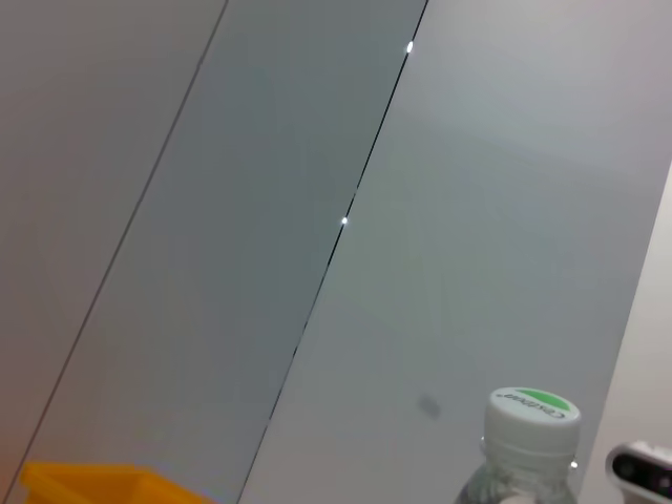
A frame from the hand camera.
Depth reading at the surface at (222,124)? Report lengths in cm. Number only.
62.3
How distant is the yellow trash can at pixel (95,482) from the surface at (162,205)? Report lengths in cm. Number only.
23.6
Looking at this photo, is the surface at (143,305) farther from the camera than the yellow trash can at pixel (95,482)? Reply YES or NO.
YES
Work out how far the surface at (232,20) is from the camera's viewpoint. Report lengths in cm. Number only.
60.0
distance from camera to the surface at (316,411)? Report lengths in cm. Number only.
87.9
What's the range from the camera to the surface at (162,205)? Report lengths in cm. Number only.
57.6
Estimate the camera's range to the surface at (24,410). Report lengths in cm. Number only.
49.8
